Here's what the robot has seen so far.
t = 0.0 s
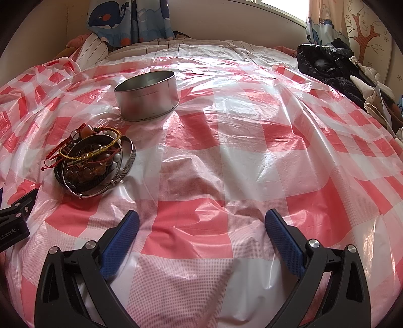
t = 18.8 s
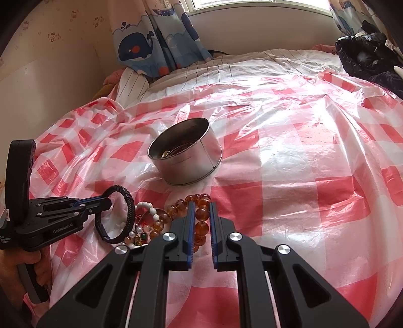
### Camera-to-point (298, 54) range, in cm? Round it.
53 cm

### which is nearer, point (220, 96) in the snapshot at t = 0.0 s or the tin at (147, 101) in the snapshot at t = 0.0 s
The tin at (147, 101) in the snapshot at t = 0.0 s

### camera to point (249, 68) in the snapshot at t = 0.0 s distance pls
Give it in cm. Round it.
41 cm

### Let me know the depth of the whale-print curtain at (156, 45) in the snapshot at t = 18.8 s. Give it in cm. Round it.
65 cm

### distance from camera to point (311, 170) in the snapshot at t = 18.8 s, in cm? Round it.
14 cm

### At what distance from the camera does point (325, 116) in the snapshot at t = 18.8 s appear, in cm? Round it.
19 cm

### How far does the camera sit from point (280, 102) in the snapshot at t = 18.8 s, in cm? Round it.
26 cm

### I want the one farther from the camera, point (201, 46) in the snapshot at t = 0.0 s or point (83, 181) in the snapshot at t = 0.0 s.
Point (201, 46) in the snapshot at t = 0.0 s

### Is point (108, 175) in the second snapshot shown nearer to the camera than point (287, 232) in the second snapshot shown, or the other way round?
Point (287, 232) in the second snapshot shown

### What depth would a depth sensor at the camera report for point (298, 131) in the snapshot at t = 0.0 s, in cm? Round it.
17 cm

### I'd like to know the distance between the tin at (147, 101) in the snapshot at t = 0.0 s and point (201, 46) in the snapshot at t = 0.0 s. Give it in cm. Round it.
67 cm

